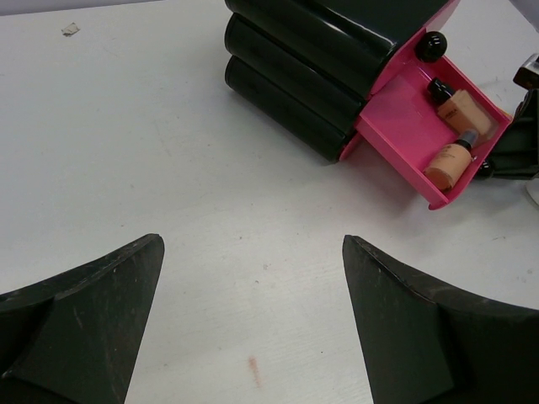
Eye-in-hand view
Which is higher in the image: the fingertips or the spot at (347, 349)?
In the image, the fingertips appear higher than the spot at (347, 349).

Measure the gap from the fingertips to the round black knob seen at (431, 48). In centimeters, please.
It's 33.5 cm.

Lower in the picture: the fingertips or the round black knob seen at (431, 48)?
The fingertips are lower in the picture.

